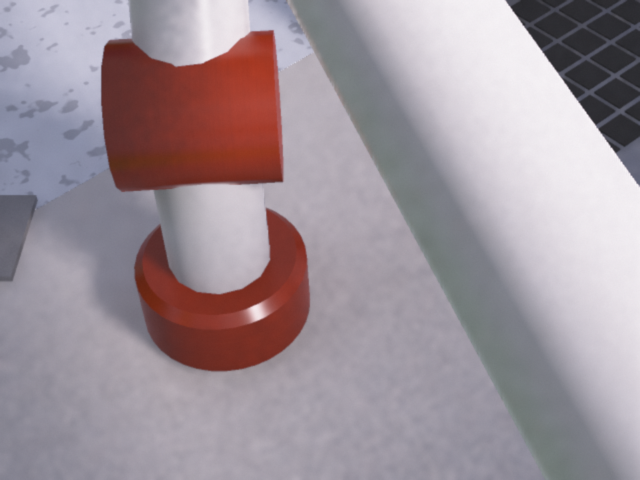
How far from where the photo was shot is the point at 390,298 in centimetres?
48.6

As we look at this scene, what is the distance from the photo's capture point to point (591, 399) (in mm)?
178

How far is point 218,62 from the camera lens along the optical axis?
1.249ft

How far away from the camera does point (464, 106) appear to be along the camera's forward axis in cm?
21.1

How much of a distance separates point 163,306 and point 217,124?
0.313 ft

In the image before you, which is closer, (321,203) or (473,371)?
(473,371)

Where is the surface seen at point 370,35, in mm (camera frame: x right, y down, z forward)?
(10, -41, 231)

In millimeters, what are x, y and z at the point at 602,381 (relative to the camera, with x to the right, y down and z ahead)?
(44, 22, 177)

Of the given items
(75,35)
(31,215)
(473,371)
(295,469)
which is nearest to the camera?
(295,469)

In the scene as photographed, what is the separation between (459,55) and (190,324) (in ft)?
0.802

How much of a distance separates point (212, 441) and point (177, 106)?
0.137 metres

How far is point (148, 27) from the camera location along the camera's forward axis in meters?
0.382

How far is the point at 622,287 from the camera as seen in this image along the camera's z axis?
0.184 m

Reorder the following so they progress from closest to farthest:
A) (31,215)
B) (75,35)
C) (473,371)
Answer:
(473,371)
(31,215)
(75,35)

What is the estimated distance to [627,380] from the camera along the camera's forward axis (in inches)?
6.92

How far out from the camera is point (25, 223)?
52.0cm

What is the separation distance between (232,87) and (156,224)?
0.515ft

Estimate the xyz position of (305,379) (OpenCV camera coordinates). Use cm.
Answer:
(-0.6, 5.6, 45.9)

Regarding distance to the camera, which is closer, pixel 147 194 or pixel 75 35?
pixel 147 194

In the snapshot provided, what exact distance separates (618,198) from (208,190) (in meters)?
0.227

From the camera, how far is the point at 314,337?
47.3 cm

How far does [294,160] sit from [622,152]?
0.153 meters

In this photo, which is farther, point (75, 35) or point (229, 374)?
point (75, 35)
